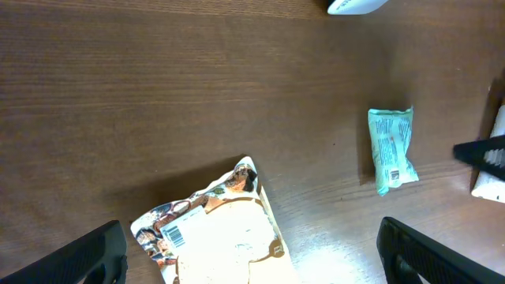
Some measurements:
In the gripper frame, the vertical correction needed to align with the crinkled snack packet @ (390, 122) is 0.068 m down.
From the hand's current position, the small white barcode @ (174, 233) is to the left.
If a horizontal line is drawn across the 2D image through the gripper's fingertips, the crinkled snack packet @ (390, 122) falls above it.
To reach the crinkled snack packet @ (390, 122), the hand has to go right.
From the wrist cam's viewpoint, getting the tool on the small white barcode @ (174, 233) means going down.
